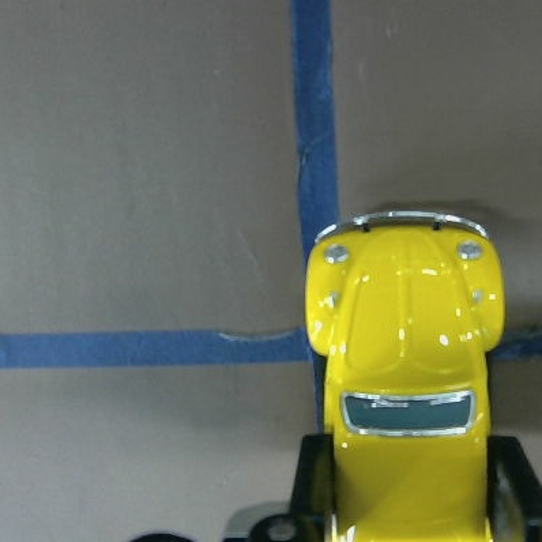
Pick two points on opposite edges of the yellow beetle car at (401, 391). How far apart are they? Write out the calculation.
Real size ≈ 3.6 cm
Edges: (324, 391), (488, 391)
Apparent size = 488 - 324 = 164 px
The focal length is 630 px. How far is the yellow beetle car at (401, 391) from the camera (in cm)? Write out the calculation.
Distance = focal length × real size / apparent size = 630 × 3.6 / 164 = 13.8 cm
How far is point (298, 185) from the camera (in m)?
0.165
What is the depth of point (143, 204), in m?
0.168
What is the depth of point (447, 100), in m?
0.160
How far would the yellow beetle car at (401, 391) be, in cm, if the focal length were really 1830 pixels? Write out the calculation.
Distance = focal length × real size / apparent size = 1830 × 3.6 / 164 = 40.2 cm
